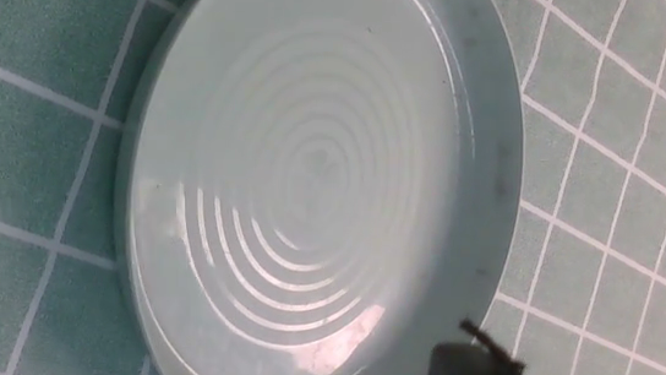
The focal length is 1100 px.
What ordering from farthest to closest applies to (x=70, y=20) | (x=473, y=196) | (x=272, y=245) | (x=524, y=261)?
(x=524, y=261)
(x=473, y=196)
(x=272, y=245)
(x=70, y=20)

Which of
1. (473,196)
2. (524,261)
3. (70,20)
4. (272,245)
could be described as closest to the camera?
(70,20)

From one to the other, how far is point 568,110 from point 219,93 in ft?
0.719

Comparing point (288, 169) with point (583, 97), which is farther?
point (583, 97)

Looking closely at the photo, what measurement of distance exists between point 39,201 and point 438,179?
0.513 feet

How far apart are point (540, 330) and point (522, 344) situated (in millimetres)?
17

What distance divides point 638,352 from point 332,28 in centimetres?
30.0

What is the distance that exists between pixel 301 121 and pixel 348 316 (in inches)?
2.85

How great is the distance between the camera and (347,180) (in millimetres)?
369

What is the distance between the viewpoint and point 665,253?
58.8cm

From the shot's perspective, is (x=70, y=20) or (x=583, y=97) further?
(x=583, y=97)

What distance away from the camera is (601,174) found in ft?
1.727

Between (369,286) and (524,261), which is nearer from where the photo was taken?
(369,286)

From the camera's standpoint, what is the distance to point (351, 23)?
36.3 cm

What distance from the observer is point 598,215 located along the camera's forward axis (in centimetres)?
53.1

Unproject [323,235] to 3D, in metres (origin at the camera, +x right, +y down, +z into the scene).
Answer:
(-0.003, 0.016, 0.365)

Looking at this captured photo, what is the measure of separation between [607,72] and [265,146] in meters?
0.234

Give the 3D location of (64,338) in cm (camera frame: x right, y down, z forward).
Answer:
(-7.7, 4.4, 31.4)

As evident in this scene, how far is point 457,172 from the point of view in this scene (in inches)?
15.97

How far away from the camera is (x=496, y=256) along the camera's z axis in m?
0.411

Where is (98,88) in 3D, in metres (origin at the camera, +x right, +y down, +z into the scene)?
(-0.066, -0.028, 0.308)

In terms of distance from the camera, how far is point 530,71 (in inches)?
18.57

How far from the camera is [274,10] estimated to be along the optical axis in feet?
1.105
